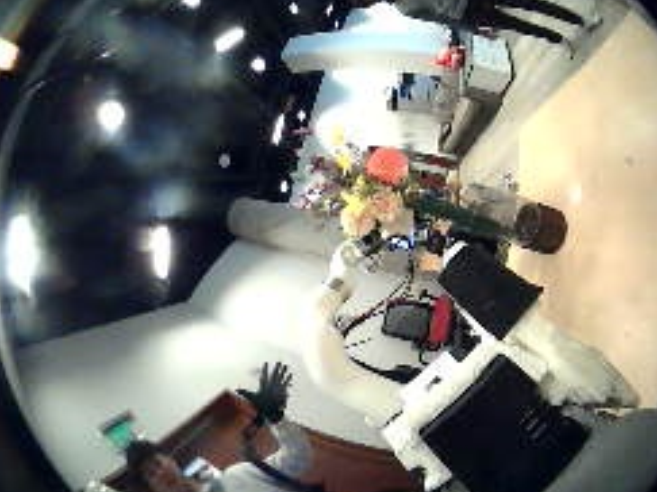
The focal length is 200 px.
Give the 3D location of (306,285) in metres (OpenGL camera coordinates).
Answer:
(-0.282, -0.496, -2.578)

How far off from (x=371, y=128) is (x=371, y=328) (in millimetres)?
4042

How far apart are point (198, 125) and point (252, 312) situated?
269.2 cm

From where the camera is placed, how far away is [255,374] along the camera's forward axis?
1540 millimetres

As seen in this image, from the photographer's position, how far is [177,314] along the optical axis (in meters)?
2.053

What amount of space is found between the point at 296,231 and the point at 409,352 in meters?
2.094

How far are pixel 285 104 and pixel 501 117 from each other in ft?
13.634

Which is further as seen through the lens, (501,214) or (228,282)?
(228,282)

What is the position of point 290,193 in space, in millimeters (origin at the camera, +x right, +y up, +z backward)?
(-819, 1117, -4276)

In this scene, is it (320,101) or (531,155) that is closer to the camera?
(531,155)

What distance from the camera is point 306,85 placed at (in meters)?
4.244

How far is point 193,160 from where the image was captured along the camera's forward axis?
2528mm

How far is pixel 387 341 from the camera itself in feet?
6.522

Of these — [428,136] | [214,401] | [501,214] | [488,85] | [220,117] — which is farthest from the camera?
[428,136]

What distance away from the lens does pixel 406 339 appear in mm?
1957

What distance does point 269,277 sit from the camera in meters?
2.696

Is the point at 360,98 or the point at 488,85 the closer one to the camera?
the point at 488,85

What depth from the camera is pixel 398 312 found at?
7.080 ft

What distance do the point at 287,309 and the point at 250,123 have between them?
3337 mm

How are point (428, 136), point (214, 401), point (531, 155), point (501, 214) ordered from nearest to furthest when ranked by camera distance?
point (501, 214), point (531, 155), point (214, 401), point (428, 136)

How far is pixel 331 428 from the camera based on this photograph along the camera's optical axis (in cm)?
116.9

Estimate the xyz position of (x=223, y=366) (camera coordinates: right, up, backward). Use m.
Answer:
(-0.961, -1.042, -1.543)

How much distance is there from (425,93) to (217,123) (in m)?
3.950
